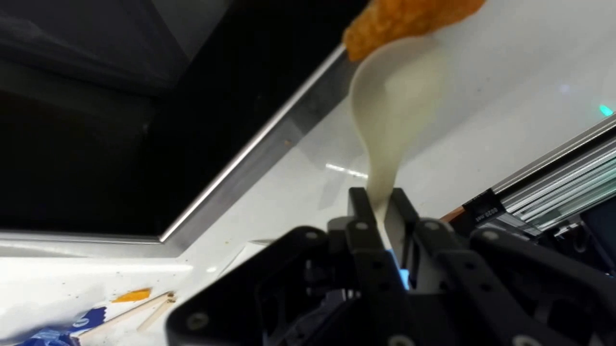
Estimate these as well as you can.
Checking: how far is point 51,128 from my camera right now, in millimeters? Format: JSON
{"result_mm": 170}
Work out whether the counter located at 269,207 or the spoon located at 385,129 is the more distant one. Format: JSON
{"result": "counter"}
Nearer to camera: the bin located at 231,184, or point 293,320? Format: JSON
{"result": "point 293,320"}
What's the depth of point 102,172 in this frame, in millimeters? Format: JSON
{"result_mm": 175}
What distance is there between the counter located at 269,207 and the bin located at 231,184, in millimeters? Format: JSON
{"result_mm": 36}
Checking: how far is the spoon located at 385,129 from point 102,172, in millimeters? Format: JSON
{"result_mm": 138}
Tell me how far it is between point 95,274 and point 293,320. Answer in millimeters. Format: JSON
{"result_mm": 131}
